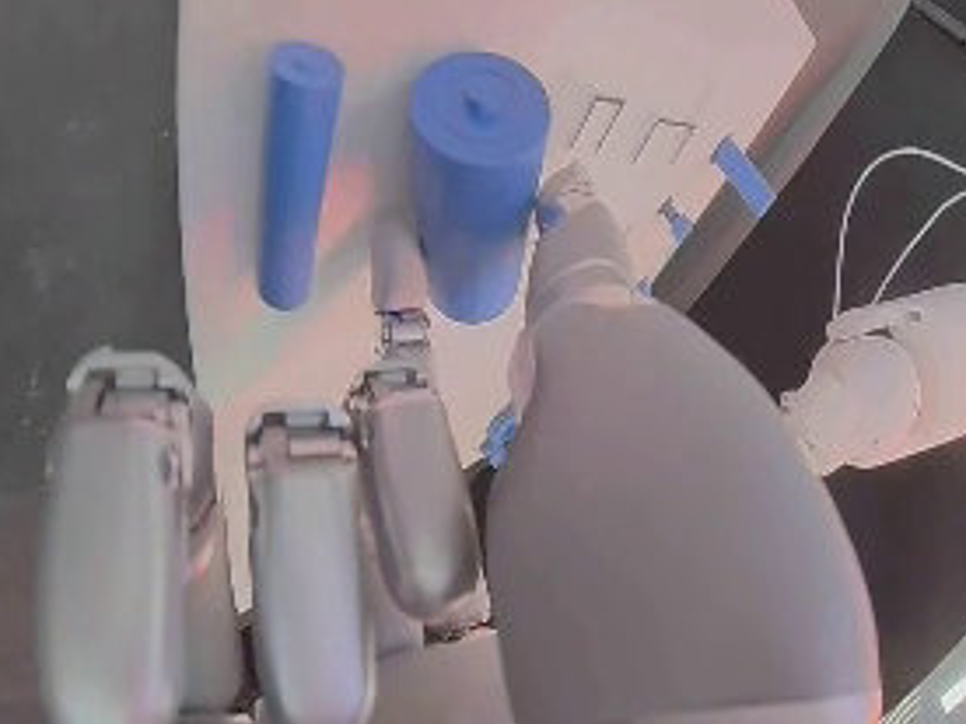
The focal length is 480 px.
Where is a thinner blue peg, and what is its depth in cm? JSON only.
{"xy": [295, 169], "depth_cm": 8.3}
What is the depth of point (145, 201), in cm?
8.2
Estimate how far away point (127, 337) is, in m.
0.099
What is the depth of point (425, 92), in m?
0.099
